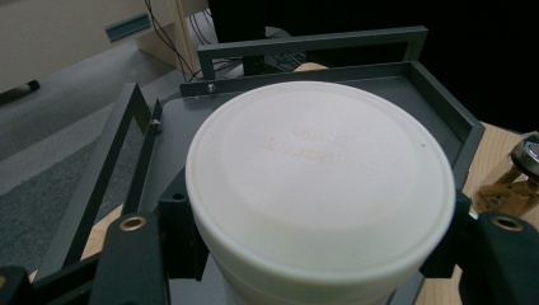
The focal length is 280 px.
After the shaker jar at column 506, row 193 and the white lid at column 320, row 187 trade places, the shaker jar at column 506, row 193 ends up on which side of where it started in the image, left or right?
Left
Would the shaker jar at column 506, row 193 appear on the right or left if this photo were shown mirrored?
Left
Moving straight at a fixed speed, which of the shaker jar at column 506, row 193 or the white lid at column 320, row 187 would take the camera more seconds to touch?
The shaker jar
